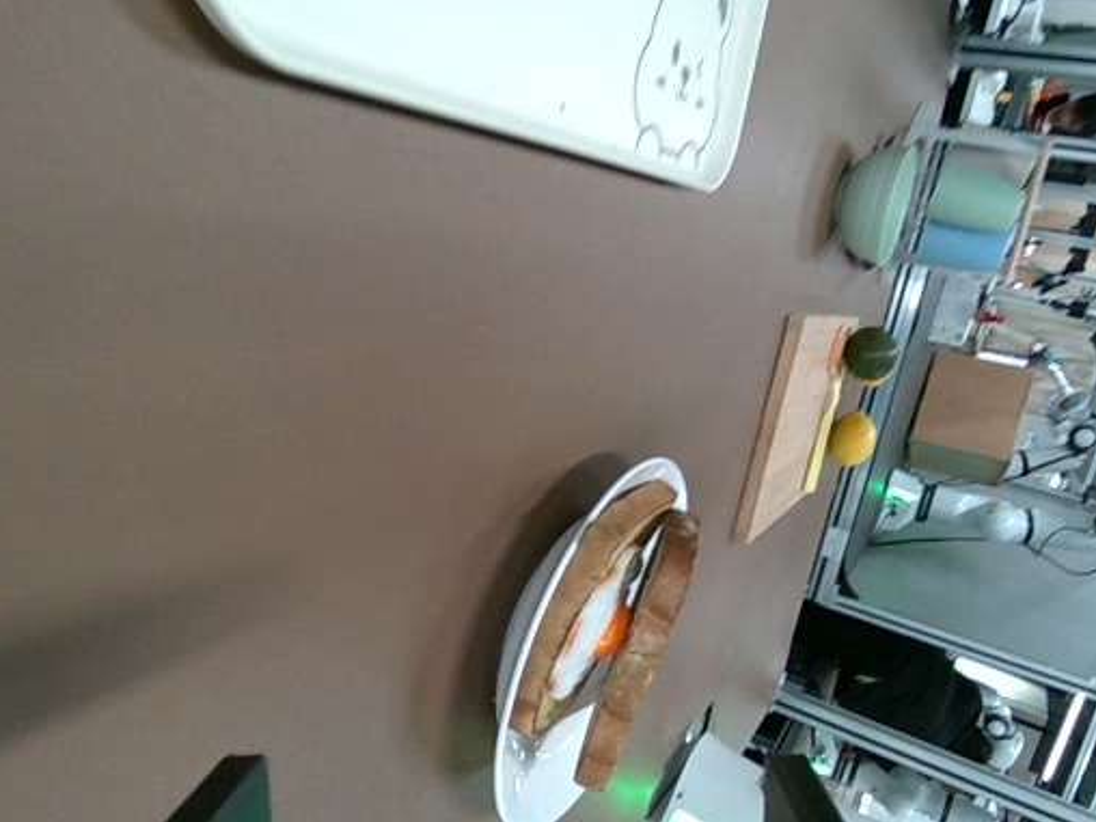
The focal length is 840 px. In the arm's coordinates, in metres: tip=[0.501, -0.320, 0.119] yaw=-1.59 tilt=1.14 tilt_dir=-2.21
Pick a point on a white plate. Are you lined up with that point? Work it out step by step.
White plate: pixel (533, 769)
Going straight down, the gripper lands at: (118, 568)
Error right in the picture ≈ 0.145 m
Error up in the picture ≈ -0.273 m
Picture right, in the arm's axes = (cos(yaw), sin(yaw)) = (cos(-1.59), sin(-1.59)) = (-0.019, -1.000)
Picture up, in the arm's axes = (-sin(yaw), cos(yaw)) = (1.000, -0.019)
Move = error right * picture right + error up * picture up = 0.145 * (-0.019, -1.000) + (-0.273) * (1.000, -0.019) = (-0.276, -0.140) m
Target = tip + move = (0.501, -0.320) + (-0.276, -0.140) = (0.225, -0.460) m
Distance to move = sqrt((-0.276)^2 + (-0.140)^2) = 0.309 m
Lined up (within 0.02 m)? 0.309 >= 0.02, so no
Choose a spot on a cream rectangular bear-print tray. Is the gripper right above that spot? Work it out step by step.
Cream rectangular bear-print tray: pixel (600, 46)
Going straight down, the gripper lands at: (118, 568)
Error right in the picture ≈ 0.258 m
Error up in the picture ≈ 0.077 m
Picture right, in the arm's axes = (cos(yaw), sin(yaw)) = (cos(-1.59), sin(-1.59)) = (-0.019, -1.000)
Picture up, in the arm's axes = (-sin(yaw), cos(yaw)) = (1.000, -0.019)
Move = error right * picture right + error up * picture up = 0.258 * (-0.019, -1.000) + 0.077 * (1.000, -0.019) = (0.072, -0.259) m
Target = tip + move = (0.501, -0.320) + (0.072, -0.259) = (0.573, -0.579) m
Distance to move = sqrt(0.072^2 + (-0.259)^2) = 0.269 m
Lined up (within 0.02 m)? 0.269 >= 0.02, so no
